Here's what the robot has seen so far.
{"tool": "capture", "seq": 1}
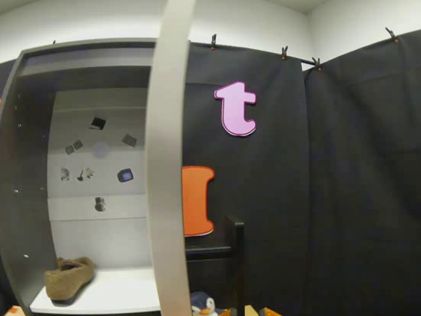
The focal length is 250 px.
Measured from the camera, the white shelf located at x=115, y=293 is 44.9 centimeters away.
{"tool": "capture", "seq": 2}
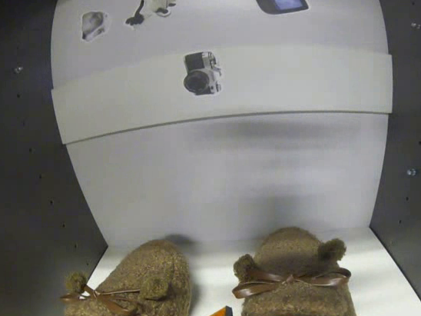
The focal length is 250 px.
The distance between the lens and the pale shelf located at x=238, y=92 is 21.4 centimeters.
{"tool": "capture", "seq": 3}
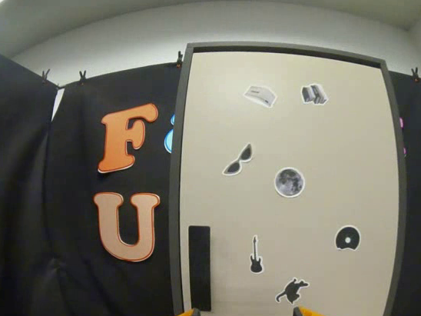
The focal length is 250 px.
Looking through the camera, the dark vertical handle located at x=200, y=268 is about 36.1 centimeters away.
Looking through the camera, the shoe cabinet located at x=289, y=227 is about 36.7 centimeters away.
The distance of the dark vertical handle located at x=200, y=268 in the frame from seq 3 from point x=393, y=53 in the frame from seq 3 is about 168.4 centimeters.
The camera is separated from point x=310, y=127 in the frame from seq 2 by 21.4 centimeters.
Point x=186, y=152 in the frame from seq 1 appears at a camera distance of 100.9 centimeters.
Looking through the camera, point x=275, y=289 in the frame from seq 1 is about 100.0 centimeters away.
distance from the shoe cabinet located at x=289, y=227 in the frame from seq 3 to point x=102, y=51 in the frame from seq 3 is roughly 151.6 centimeters
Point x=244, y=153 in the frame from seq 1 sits 106.7 centimeters from the camera.
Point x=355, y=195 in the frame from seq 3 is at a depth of 36.1 centimeters.
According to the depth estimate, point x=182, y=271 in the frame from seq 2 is 18.2 centimeters from the camera.
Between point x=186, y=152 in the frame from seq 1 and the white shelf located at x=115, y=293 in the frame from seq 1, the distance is 67.2 centimeters.
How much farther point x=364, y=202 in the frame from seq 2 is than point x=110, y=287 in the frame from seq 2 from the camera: 8.9 centimeters.
